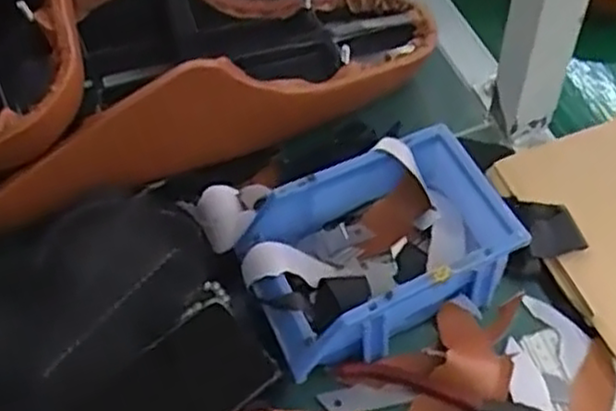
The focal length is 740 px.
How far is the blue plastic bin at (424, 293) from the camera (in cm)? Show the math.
Edge pixels: (264, 314), (504, 202)
Real size ~ 19.2 cm
Size in pixels = sqrt((504 - 264)**2 + (314 - 202)**2) = 265 px
Depth = focal length * real size / size in pixels = 740 * 19.2 / 265 = 53.6 cm
